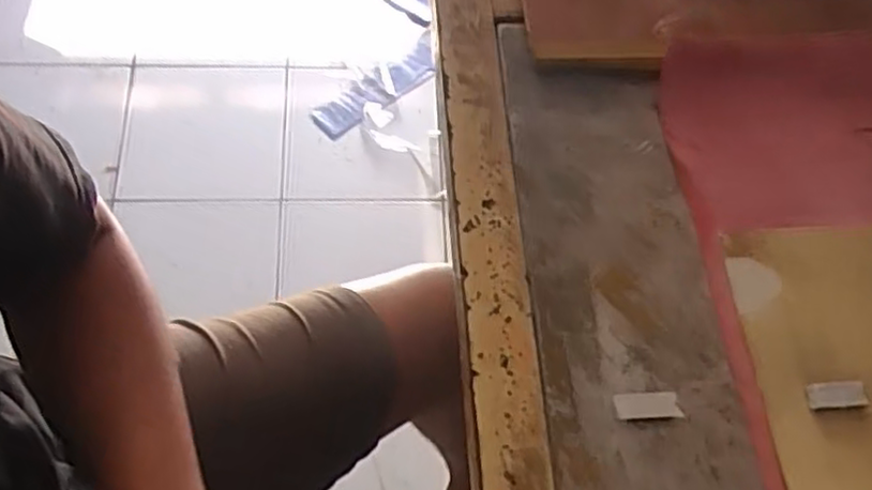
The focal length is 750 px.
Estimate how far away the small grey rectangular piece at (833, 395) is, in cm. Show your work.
Opposite edges: (806, 397), (865, 393)
Physical size ≈ 2.9 cm
Size in the image = √((865 - 806)² + (397 - 393)²) = 59 px
Distance = focal length × physical size / size in the image = 750 × 2.9 / 59 = 36.9 cm
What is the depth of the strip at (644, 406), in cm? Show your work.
Opposite edges: (614, 407), (677, 404)
Physical size ≈ 3.1 cm
Size in the image = √((677 - 614)² + (407 - 404)²) = 63 px
Distance = focal length × physical size / size in the image = 750 × 3.1 / 63 = 36.9 cm
